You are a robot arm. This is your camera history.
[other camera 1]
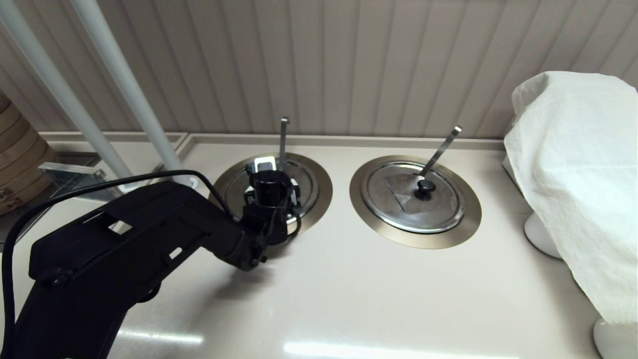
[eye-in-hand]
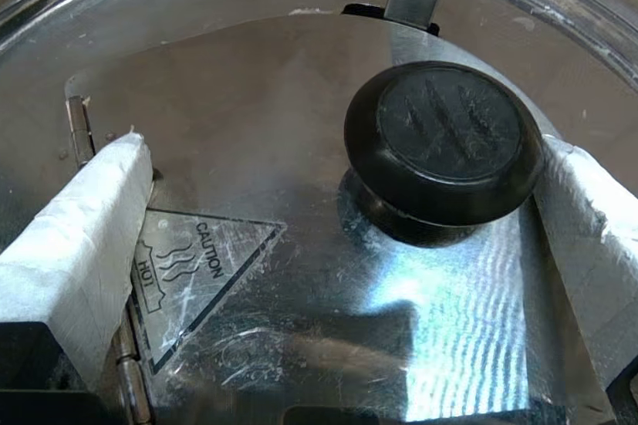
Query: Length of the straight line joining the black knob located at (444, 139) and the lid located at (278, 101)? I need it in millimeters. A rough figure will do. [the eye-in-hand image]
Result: I'd say 49mm.
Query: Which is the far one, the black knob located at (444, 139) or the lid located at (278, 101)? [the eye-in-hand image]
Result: My answer is the lid.
